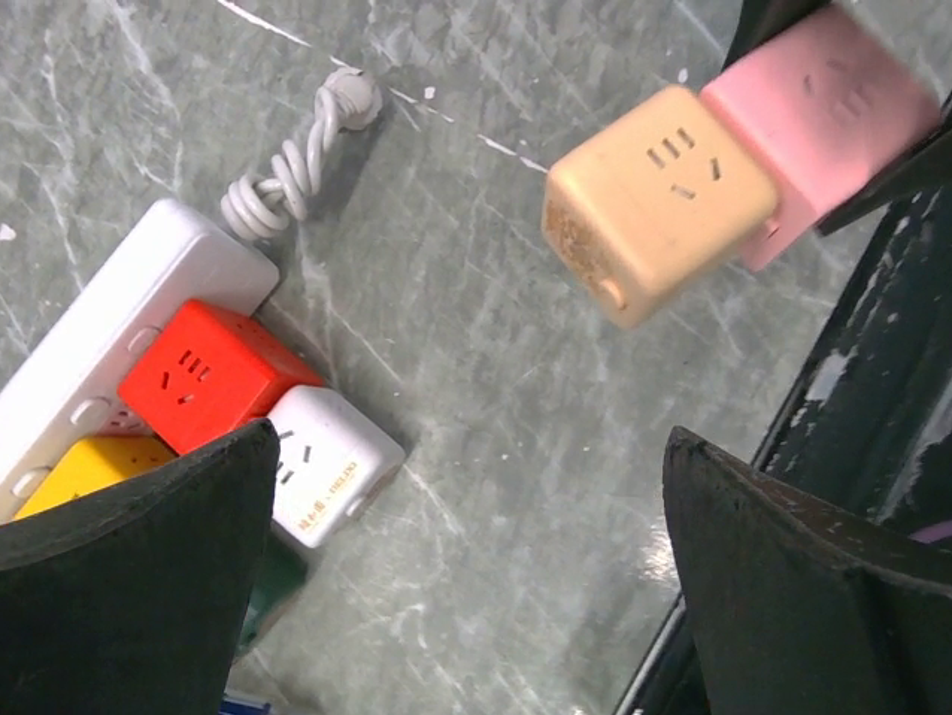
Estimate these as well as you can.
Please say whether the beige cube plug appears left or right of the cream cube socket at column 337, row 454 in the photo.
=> right
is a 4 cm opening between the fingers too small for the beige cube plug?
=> yep
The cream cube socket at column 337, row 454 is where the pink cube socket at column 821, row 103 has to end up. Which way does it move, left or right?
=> left
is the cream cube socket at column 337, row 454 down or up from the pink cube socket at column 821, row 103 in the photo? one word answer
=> down
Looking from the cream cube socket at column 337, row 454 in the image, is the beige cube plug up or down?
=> up
